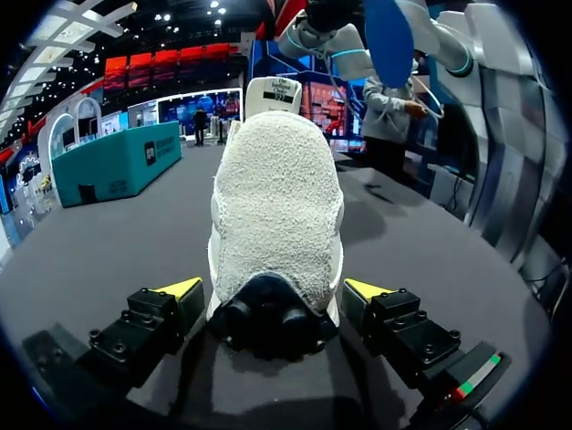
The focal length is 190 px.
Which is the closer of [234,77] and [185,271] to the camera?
[185,271]

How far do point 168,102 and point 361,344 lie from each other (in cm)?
704.7

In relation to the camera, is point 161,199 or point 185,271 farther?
point 161,199

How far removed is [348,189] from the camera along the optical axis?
0.36 metres

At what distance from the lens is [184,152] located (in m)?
0.72

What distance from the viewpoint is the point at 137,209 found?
26.2cm

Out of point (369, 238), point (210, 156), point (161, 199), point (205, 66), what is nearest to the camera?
point (369, 238)

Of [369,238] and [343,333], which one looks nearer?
[343,333]

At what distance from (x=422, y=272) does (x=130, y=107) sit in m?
7.62

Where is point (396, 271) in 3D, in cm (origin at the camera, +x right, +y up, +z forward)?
(11.0, -5.7, 16.5)

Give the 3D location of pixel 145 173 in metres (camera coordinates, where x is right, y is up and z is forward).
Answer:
(-0.320, 0.093, 0.349)

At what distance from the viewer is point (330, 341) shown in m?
0.11

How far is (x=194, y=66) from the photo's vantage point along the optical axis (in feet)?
14.29

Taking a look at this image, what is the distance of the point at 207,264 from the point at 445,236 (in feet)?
1.04

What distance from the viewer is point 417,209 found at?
0.29 metres

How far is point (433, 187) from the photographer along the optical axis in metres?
0.94

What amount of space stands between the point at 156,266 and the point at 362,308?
185mm

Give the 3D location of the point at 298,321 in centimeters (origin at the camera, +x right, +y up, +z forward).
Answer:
(0.5, -3.9, 6.4)

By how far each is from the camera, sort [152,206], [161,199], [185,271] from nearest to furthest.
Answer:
[185,271]
[152,206]
[161,199]

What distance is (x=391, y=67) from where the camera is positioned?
192 mm

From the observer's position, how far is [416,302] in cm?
6.4

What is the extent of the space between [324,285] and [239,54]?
7190 mm

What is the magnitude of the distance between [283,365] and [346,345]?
1.73 inches
